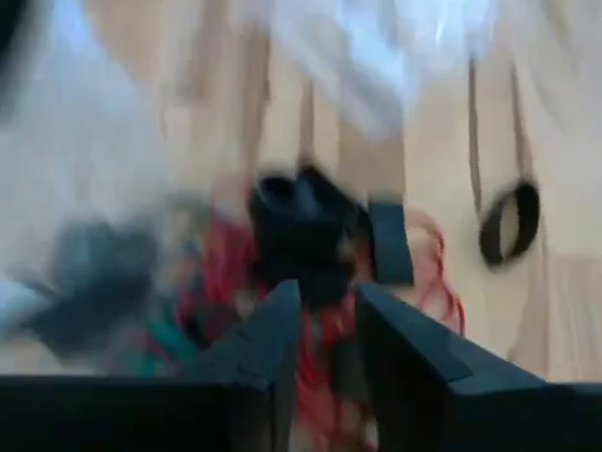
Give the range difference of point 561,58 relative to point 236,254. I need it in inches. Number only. 3.8
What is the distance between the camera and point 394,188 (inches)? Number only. 10.3
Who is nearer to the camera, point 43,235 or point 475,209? point 43,235
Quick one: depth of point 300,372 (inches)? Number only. 8.1
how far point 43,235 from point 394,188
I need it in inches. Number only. 8.4
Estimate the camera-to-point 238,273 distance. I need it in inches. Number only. 8.6
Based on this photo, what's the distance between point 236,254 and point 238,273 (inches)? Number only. 0.4
